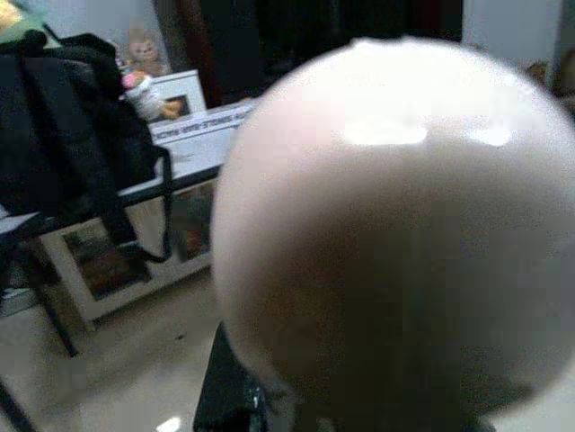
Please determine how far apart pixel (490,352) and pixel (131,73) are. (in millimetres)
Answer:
737 millimetres.
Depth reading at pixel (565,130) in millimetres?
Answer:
68 millimetres.
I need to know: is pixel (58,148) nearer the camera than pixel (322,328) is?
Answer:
No.
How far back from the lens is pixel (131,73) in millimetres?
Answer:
659 millimetres.
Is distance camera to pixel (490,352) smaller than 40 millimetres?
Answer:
No.
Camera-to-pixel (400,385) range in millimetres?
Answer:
61 millimetres.
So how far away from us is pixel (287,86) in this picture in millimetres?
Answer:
72 millimetres.
